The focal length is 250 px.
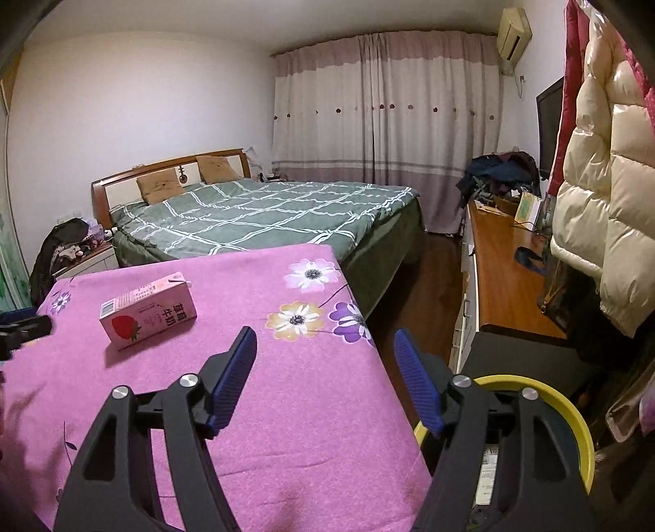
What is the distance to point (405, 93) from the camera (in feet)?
7.262

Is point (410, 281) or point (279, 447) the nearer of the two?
point (279, 447)

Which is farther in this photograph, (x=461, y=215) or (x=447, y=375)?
(x=461, y=215)

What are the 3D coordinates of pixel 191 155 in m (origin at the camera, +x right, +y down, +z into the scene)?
(-1.440, -1.220, 2.253)

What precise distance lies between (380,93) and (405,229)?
190.3cm

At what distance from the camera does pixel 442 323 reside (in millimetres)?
1367

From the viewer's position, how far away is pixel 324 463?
0.129 metres

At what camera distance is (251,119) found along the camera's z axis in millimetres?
2800

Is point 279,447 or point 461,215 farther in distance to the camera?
point 461,215

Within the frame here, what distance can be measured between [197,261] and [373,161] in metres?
2.780

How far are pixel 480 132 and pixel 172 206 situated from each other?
10.200ft

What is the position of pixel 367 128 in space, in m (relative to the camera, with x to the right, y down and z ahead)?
(0.503, -1.632, 2.601)

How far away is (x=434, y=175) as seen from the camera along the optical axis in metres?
2.417

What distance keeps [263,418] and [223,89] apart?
3.326m

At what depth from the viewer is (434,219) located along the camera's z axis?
2597mm

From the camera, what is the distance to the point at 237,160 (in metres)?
2.733

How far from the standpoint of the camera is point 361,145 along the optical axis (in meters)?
2.722
